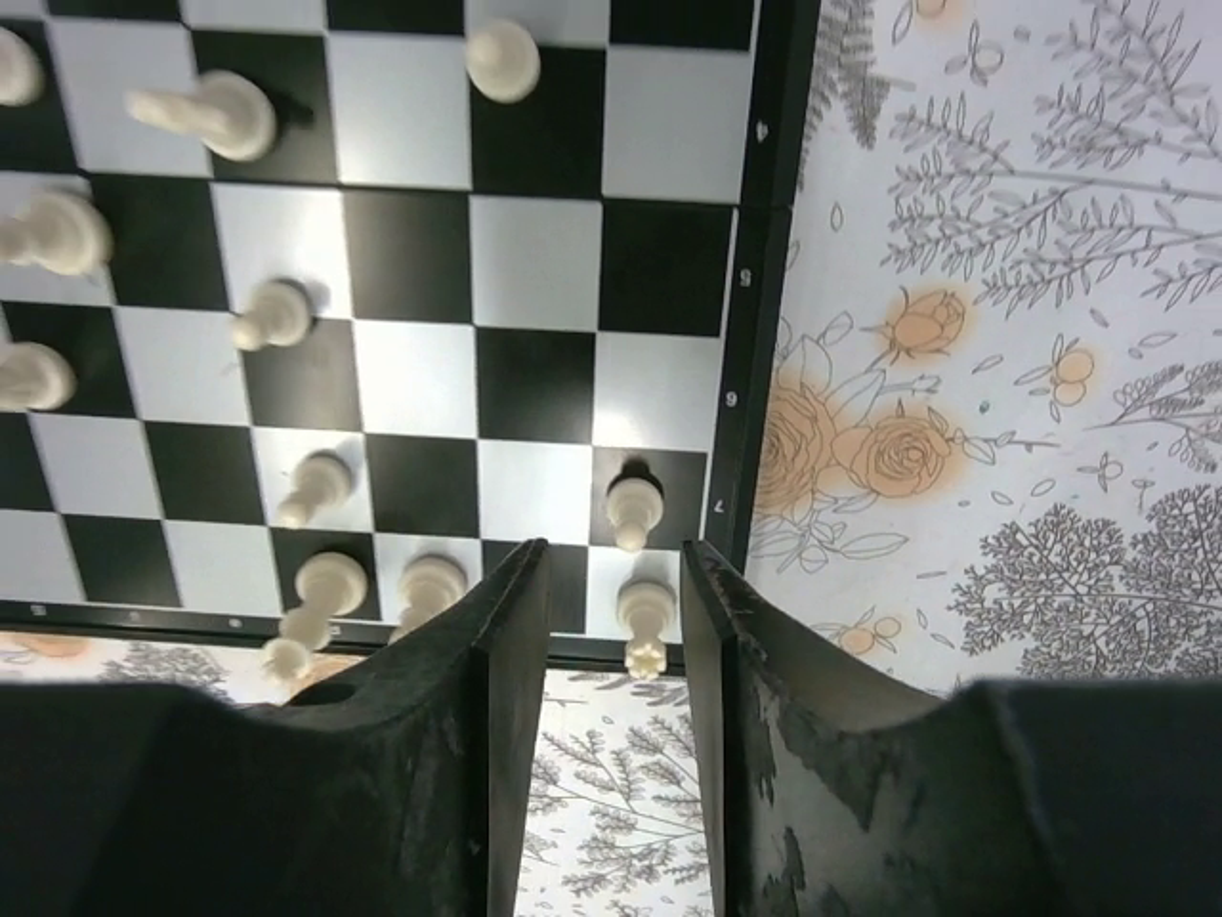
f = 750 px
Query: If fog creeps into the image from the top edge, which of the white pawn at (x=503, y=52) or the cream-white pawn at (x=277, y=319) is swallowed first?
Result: The white pawn
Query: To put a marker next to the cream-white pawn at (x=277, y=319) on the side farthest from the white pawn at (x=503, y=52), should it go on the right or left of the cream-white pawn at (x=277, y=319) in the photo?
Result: Left
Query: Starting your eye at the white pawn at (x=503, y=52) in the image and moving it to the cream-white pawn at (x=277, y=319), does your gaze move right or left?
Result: Left
